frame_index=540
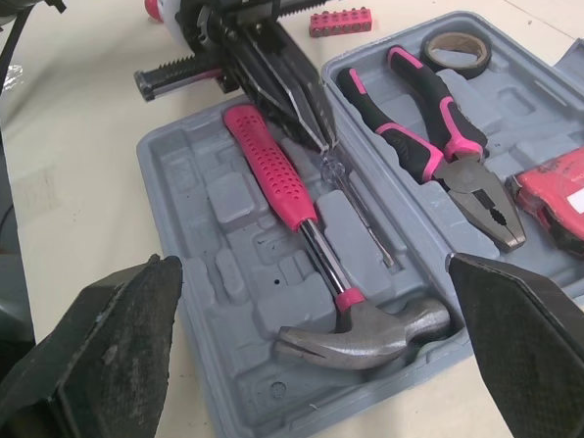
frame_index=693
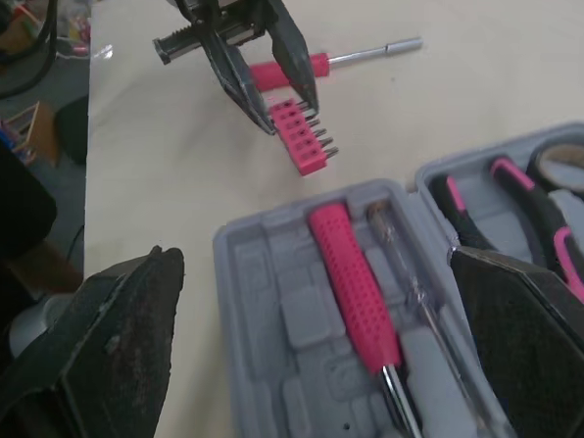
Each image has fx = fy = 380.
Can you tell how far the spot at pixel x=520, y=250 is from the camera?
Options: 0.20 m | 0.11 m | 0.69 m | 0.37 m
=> 0.20 m
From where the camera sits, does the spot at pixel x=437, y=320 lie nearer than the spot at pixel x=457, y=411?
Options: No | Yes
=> No
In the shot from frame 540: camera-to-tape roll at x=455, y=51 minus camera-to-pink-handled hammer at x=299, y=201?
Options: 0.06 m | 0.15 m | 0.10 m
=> 0.06 m
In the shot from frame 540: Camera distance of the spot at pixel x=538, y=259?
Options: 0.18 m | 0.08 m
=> 0.18 m
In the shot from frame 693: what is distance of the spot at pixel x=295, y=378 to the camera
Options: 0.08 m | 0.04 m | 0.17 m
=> 0.17 m
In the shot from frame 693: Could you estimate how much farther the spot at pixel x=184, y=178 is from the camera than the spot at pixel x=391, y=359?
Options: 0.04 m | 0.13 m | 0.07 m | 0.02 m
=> 0.13 m
